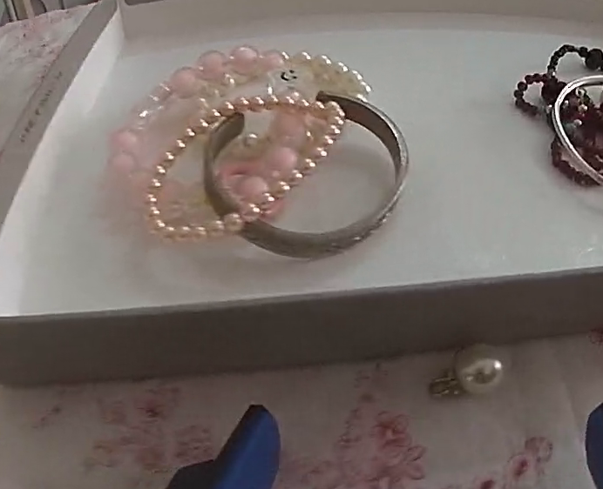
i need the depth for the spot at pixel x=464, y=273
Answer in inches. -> 6.0 in.
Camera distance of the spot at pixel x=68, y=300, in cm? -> 16.0 cm.
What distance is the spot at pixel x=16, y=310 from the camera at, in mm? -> 156 mm.
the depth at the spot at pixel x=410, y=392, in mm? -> 132 mm.
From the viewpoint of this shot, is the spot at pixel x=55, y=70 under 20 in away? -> Yes.
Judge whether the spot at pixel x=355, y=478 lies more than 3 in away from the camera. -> Yes.
